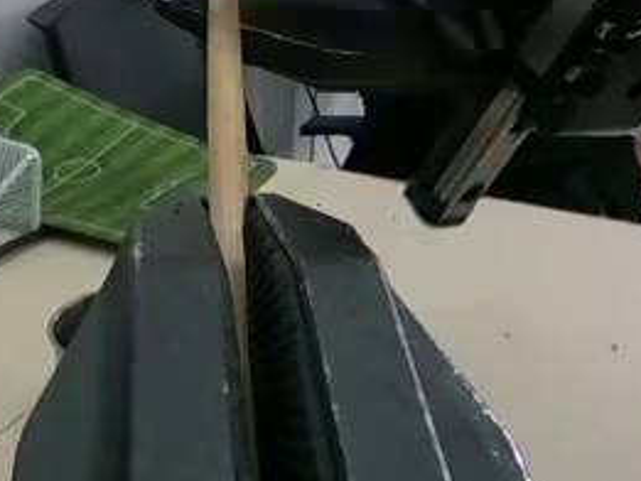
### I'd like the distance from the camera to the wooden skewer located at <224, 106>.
5in

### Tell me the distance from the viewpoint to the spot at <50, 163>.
27in

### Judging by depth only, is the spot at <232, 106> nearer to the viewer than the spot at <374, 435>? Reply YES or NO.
NO

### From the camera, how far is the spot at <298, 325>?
3in

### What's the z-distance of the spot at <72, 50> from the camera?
37in

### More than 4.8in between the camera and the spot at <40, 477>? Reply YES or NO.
NO

